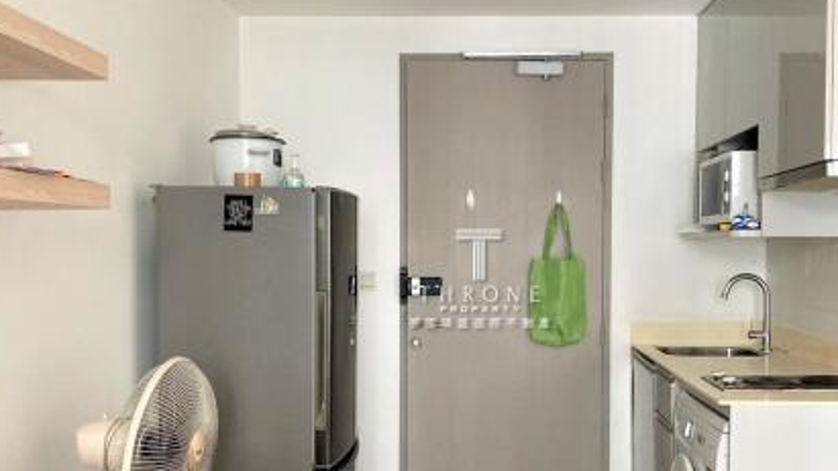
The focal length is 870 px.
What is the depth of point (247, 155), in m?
3.092
